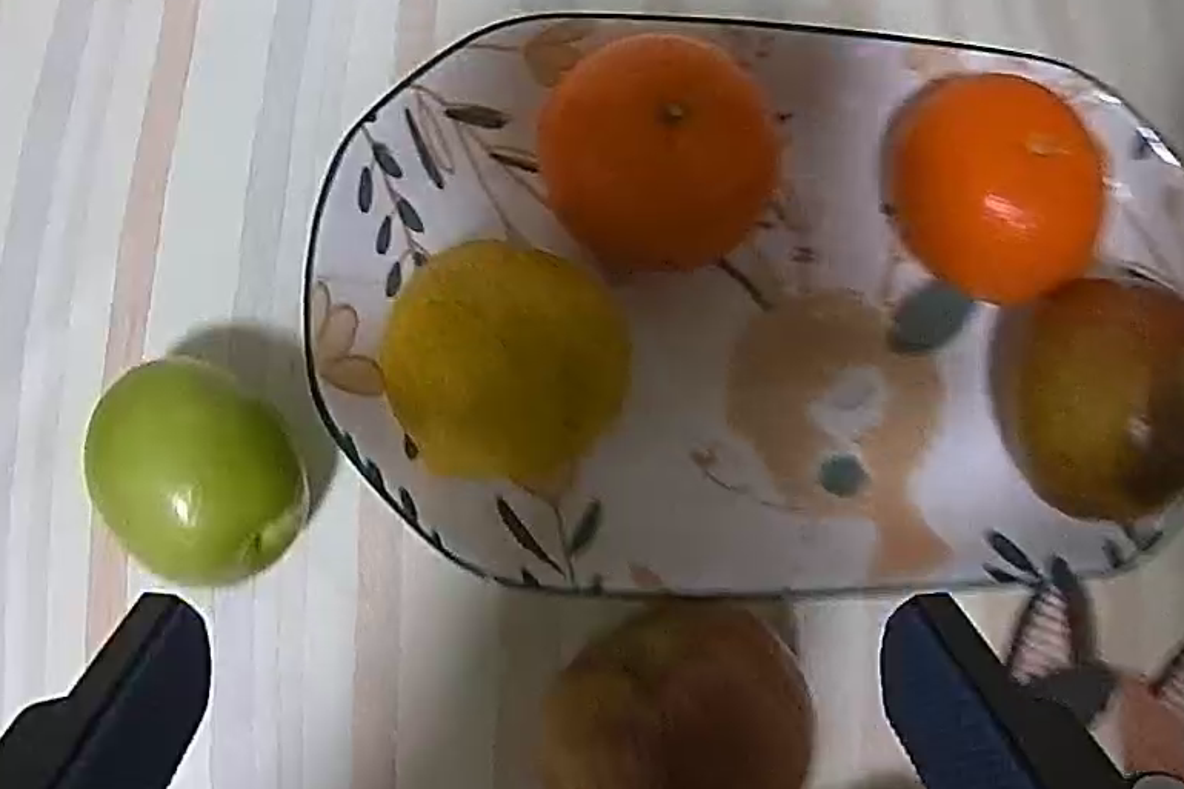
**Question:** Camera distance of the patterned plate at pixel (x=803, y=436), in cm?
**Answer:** Roughly 25.2 centimeters.

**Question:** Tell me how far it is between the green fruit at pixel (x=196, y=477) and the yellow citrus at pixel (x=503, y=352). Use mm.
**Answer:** It's about 79 millimeters.

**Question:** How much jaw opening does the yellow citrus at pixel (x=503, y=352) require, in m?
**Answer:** Looks like 0.056 meters.

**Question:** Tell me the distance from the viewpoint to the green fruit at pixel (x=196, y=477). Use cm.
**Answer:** The green fruit at pixel (x=196, y=477) sits about 20.9 centimeters away.

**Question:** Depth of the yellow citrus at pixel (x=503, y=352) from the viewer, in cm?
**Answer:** That's 20.2 centimeters.

